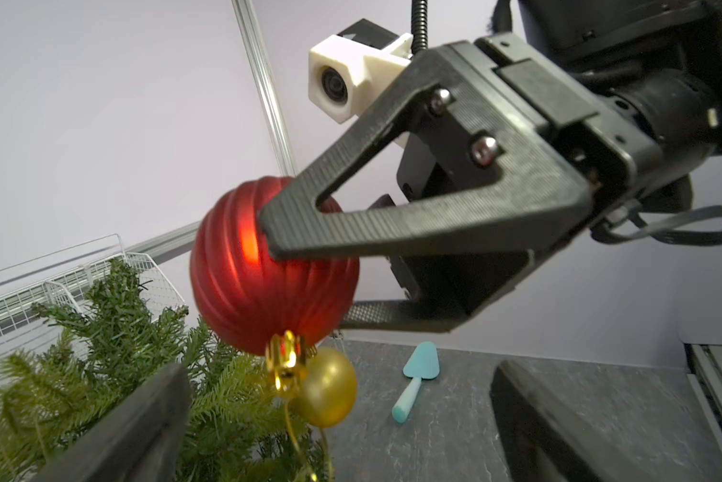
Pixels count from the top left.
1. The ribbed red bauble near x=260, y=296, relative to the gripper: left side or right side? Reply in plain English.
My answer: left.
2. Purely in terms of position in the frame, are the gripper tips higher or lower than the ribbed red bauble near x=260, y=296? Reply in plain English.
The gripper tips are lower in the frame.
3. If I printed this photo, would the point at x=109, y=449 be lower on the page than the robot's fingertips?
Yes.
